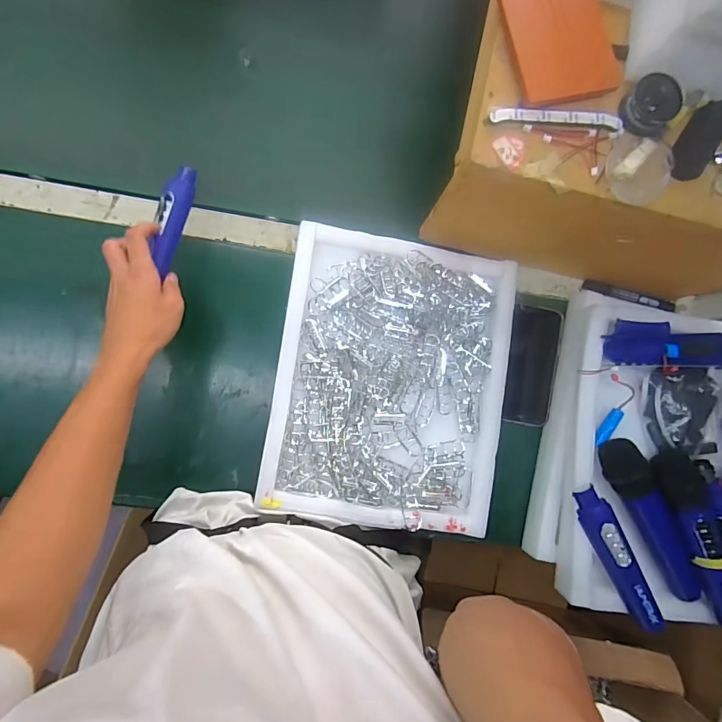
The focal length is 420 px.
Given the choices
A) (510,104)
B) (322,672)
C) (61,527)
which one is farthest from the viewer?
(510,104)

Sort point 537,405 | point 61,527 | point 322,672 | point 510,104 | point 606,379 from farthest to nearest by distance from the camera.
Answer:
point 537,405
point 606,379
point 510,104
point 61,527
point 322,672

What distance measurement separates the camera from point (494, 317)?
0.547 meters

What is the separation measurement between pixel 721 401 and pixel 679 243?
21.6cm

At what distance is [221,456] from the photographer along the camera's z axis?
1.768 feet

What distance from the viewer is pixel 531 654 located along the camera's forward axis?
21.0 cm

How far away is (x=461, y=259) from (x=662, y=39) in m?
0.264

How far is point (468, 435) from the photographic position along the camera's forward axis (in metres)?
0.544

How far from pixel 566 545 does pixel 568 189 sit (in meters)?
0.404

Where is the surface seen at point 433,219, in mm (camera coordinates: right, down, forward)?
(88, -174, 519)

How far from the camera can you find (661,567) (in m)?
0.504

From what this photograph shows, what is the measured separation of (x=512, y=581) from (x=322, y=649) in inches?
33.90

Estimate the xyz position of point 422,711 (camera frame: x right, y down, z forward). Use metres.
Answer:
(0.033, 0.188, 0.227)

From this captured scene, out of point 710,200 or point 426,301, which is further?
point 426,301

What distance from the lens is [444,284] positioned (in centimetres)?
53.7

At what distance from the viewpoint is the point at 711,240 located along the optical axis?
418 millimetres

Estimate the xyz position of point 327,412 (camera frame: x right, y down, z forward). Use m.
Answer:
(-0.041, 0.063, 0.519)

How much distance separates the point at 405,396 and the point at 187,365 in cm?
28.0

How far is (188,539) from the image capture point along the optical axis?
0.407m

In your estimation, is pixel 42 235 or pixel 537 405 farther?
pixel 537 405

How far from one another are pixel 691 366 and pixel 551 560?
0.962 ft

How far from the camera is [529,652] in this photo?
0.211 meters
